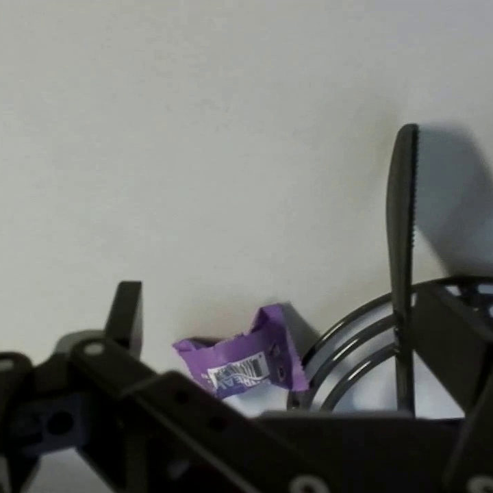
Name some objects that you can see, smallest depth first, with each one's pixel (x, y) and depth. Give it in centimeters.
1. black plastic knife: [400, 196], 21.4 cm
2. purple candy wrapper: [267, 352], 25.5 cm

